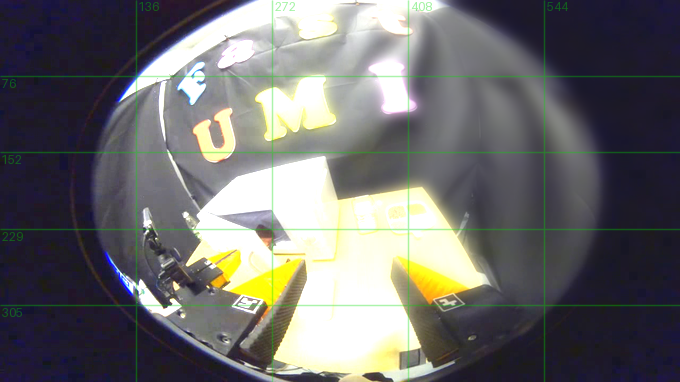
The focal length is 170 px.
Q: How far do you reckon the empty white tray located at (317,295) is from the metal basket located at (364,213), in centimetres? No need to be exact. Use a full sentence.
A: The empty white tray located at (317,295) and the metal basket located at (364,213) sit about 33 cm from each other.
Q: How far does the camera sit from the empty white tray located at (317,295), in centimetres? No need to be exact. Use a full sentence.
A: Looking through the camera, the empty white tray located at (317,295) is about 37 cm away.
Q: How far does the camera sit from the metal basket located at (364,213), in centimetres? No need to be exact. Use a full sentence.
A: The metal basket located at (364,213) has a depth from the camera of 57 cm.
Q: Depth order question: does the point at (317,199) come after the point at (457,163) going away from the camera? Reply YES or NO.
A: NO
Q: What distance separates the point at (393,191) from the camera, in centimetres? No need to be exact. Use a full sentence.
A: The camera depth at the point at (393,191) is 78 cm.
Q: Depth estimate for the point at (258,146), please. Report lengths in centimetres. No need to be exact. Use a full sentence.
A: In camera coordinates, the point at (258,146) has a depth of 78 cm.
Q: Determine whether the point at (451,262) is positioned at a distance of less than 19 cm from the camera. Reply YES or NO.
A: NO
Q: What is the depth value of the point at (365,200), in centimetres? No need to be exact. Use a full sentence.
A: The picture puts the point at (365,200) at a depth of 62 cm.
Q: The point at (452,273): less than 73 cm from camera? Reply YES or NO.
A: YES
